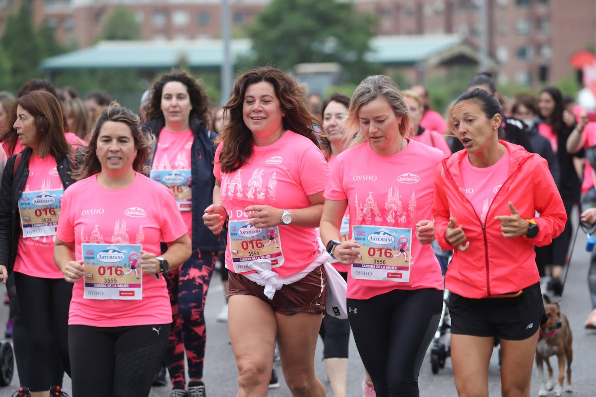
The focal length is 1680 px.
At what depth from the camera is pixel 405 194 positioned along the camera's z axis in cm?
916

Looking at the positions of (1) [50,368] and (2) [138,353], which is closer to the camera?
(2) [138,353]

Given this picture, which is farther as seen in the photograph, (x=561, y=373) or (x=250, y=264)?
(x=561, y=373)

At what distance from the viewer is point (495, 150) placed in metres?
8.94

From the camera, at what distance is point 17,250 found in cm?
1124

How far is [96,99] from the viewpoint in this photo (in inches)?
824

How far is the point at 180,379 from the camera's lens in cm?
1219

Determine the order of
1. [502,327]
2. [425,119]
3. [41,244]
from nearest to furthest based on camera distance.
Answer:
[502,327], [41,244], [425,119]

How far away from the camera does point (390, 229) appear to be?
910 cm

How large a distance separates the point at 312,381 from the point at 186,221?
3556 mm

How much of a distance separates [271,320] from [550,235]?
1.70m

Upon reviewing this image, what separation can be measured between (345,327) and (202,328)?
110 centimetres

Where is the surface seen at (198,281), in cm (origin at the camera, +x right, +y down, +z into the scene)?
(-73, 61, 1231)

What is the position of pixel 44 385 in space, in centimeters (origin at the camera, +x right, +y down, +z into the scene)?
(-165, 122, 1093)

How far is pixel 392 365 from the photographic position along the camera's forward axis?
8914mm

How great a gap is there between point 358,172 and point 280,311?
90 centimetres

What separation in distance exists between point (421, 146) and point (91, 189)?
6.18 ft

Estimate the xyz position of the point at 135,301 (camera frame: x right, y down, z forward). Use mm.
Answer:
(-871, 551, 8977)

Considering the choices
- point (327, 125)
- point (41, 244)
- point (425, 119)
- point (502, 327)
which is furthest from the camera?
point (425, 119)

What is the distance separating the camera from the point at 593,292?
1694 centimetres

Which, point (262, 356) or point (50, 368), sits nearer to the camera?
point (262, 356)

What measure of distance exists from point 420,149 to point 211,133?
13.5 feet

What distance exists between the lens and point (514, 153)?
887cm
